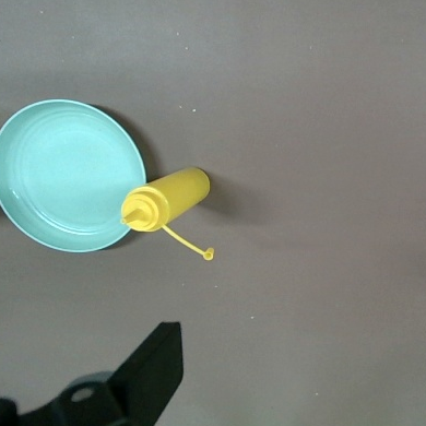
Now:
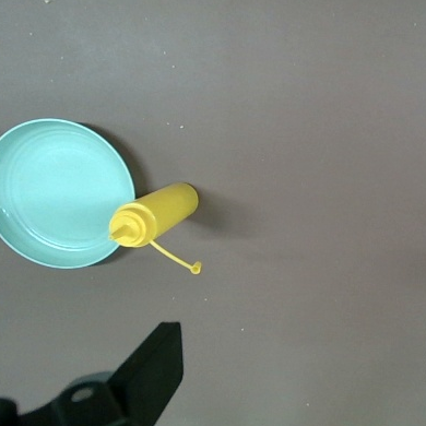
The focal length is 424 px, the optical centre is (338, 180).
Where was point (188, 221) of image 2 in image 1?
[199, 206]
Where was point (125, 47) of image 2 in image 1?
[137, 27]
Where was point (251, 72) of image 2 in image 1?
[266, 55]
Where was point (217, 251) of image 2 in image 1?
[229, 238]
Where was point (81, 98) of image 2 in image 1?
[92, 79]
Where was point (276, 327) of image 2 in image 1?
[287, 315]
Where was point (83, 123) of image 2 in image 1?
[94, 105]
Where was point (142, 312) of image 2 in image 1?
[152, 298]
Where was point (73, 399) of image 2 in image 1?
on the gripper
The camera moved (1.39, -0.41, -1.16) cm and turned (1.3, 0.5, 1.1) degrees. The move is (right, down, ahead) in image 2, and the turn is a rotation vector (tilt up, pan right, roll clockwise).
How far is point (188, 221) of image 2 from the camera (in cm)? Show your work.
In image 1: (199, 206)
Lens distortion: small
Without the rotation = (199, 206) rotated by (-1.3, -0.5, -1.1) degrees = (195, 218)
Shift in x = 195 − 188 = 7 px, too small to triangulate
Depth by eye ≈ 57.3 cm
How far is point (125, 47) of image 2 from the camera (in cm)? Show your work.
In image 1: (137, 27)
Lens distortion: small
Without the rotation = (137, 27) rotated by (-1.3, -0.5, -1.1) degrees = (131, 41)
Shift in x = 131 − 125 = 6 px, too small to triangulate
Depth by eye ≈ 53.5 cm
